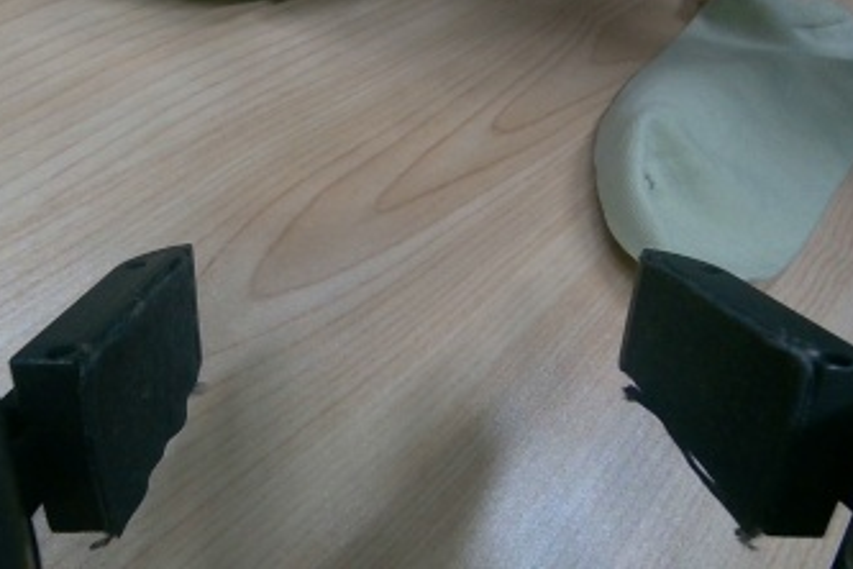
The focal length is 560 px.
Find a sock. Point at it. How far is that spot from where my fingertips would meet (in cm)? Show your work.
Where the fingertips would meet: at (408, 298), depth ≈ 11.4 cm
Sock: at (739, 126), depth ≈ 18.6 cm
Forward = object depth − fingertip depth = 18.6 − 11.4 = 7.2 cm
Right of the fingertips ≈ 11.8 cm
Down from the fingertips ≈ -5.3 cm
Straight-line distance = √(forward² + right² + down²) = √(7.2² + 11.8² + (-5.3)²) = 14.8 cm
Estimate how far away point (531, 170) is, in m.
0.161
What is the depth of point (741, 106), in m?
0.193
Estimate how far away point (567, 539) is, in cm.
11.0
